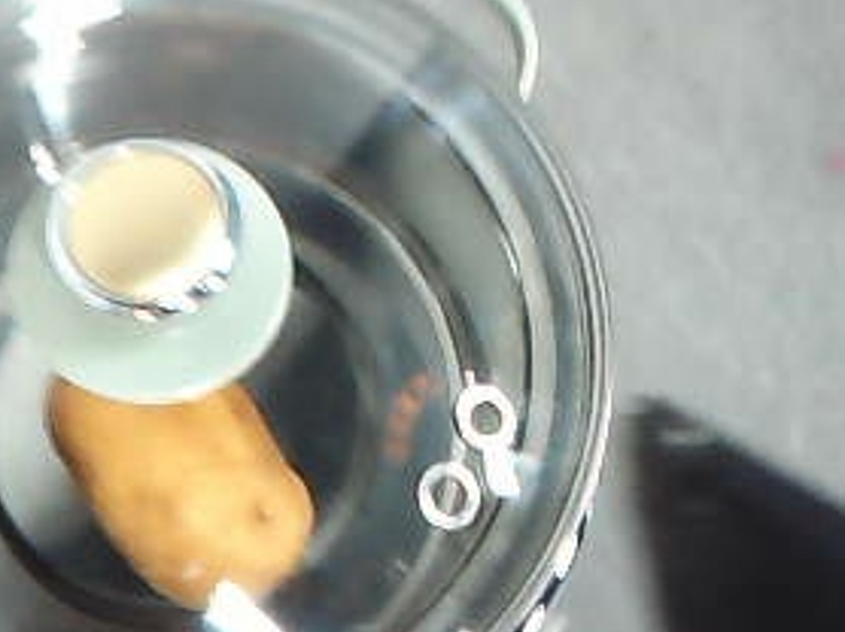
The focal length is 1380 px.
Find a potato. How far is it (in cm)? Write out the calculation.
Location: (177, 490)
Edges: (101, 524), (267, 422)
Span in the image = √((267 − 101)² + (524 − 422)²) = 195 px
True span ≈ 5.7 cm
Depth = focal length × true span / span in the image = 1380 × 5.7 / 195 = 40.3 cm
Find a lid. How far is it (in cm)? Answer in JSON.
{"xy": [171, 353], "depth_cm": 33.0}
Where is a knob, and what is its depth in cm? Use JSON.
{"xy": [141, 262], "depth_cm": 32.2}
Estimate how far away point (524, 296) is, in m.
0.396
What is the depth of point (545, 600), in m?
0.356
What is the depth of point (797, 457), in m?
0.510
